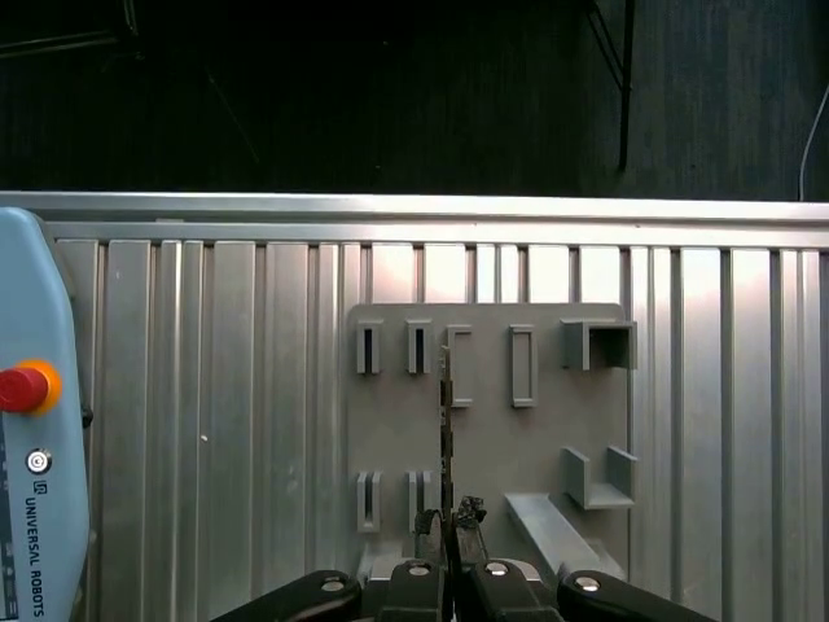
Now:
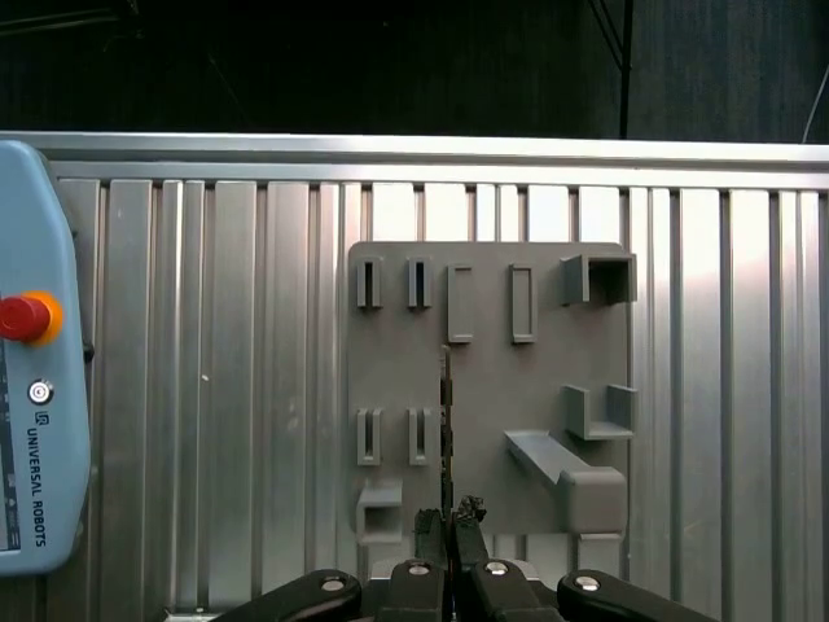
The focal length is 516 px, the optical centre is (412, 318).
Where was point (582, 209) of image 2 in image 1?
[582, 268]
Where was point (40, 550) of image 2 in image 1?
[38, 619]
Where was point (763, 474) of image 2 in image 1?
[764, 535]
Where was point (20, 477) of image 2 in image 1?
[17, 546]
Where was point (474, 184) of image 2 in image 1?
[474, 244]
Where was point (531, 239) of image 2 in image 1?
[531, 299]
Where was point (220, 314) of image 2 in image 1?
[219, 375]
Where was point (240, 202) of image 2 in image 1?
[239, 262]
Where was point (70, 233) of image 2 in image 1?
[68, 299]
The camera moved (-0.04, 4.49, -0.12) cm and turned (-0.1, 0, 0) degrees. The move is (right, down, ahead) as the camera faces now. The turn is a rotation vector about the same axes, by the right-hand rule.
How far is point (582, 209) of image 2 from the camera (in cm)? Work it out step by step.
Match in image 1: (582, 268)
Lens distortion: small
Corrected for the turn = (582, 268) rotated by (0.1, 0, 0) degrees = (582, 267)
Shift in y = 267 − 209 = 58 px
Pixels from centre = 267 − 318 = -51 px
Depth = (focal length × move down − pixels from centre × move ahead) ÷ shift = (516 × 4.49 − (-51) × (-0.12)) ÷ 58 = (2316.84 − 6.12) ÷ 58 = 2310.72 ÷ 58 = 39.8 cm
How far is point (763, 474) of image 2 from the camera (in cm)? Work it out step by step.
Match in image 1: (764, 535)
Lens distortion: small
Corrected for the turn = (764, 535) rotated by (0.1, 0, 0) degrees = (764, 534)
Shift in y = 534 − 474 = 60 px
Pixels from centre = 534 − 318 = 216 px
Depth = (focal length × move down − pixels from centre × move ahead) ÷ shift = (516 × 4.49 − 216 × (-0.12)) ÷ 60 = (2316.84 − (-25.92)) ÷ 60 = 2342.76 ÷ 60 = 39.0 cm
